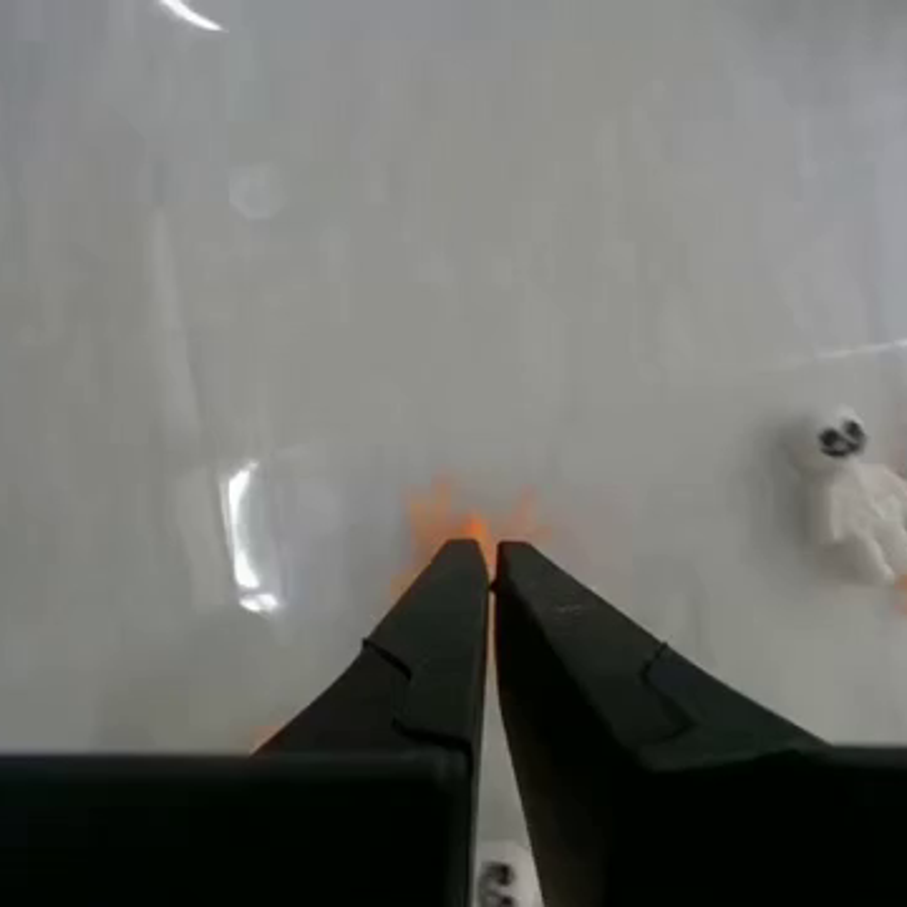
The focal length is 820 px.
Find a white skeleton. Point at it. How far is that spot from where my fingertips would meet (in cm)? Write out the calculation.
Where the fingertips would meet: at (507, 590), depth: about 10.9 cm
White skeleton: at (865, 502), depth: about 15.2 cm
Ahead = object depth - fingertip depth = 15.2 - 10.9 = 4.3 cm
Right of the fingertips: about 7.1 cm
Down from the fingertips: about -0.9 cm
Straight-line distance = sqrt(ahead^2 + right^2 + down^2) = sqrt(4.3^2 + 7.1^2 + (-0.9)^2) = 8.3 cm
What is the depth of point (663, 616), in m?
0.155
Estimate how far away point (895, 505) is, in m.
0.152
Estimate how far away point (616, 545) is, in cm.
15.7
